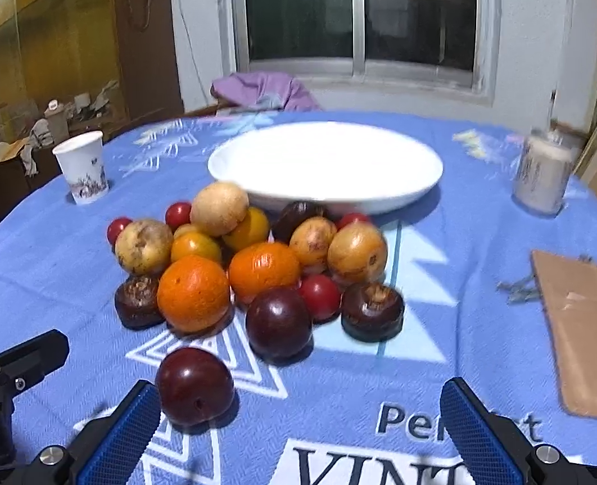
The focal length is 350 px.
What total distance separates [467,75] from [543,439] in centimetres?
157.5

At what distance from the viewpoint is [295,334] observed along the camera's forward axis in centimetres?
17.8

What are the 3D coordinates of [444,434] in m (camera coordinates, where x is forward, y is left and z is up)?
(0.139, -0.072, -0.092)

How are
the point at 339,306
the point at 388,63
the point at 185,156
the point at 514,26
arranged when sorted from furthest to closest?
the point at 388,63, the point at 514,26, the point at 185,156, the point at 339,306

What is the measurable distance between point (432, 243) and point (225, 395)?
215mm

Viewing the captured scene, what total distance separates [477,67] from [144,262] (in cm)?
157.5

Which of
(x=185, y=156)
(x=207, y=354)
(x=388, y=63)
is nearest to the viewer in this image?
(x=207, y=354)

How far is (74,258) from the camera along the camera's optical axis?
0.955 feet

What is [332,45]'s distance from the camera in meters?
1.386

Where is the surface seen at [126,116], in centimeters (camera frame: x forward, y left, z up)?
(115.8, 65.4, 50.2)

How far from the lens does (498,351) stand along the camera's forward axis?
18.0 centimetres

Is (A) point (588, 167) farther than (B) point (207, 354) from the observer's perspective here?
Yes

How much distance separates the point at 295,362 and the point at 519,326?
0.507 feet

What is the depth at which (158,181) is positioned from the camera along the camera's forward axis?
17.01 inches

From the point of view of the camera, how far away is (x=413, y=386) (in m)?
0.168

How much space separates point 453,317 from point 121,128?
1.243m

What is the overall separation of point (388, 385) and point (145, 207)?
0.323 m

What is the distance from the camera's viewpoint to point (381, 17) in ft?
4.096

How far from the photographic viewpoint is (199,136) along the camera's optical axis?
59.2 centimetres

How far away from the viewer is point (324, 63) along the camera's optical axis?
1.429 meters

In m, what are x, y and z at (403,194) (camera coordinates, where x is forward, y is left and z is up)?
(0.282, -0.088, 0.042)

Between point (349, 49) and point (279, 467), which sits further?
point (349, 49)
